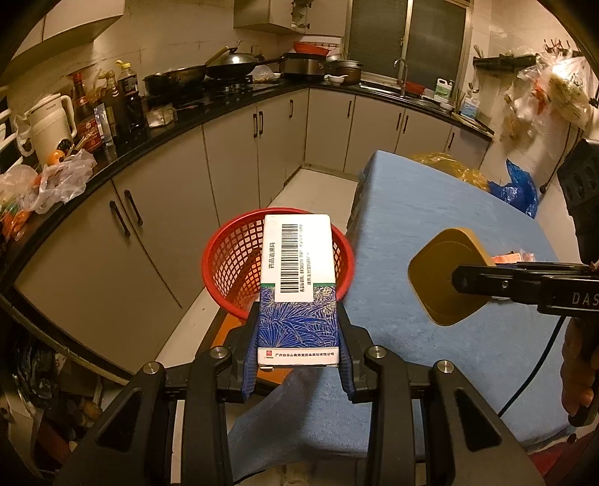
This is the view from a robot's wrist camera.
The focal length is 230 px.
Which is further into the scene, pixel (212, 226) or pixel (264, 298)?
Answer:
pixel (212, 226)
Which of pixel (453, 261) and pixel (405, 359) is the camera farther from?
Answer:
pixel (405, 359)
Say whether pixel (482, 141) sits closer to the lens than pixel (448, 217) does. (Y/N)
Answer:
N
What's the distance from my viewpoint to pixel (126, 334)?
Answer:
approximately 0.607 meters
How far are pixel (448, 217) and pixel (264, 298) from each other?
Answer:
approximately 0.470 meters
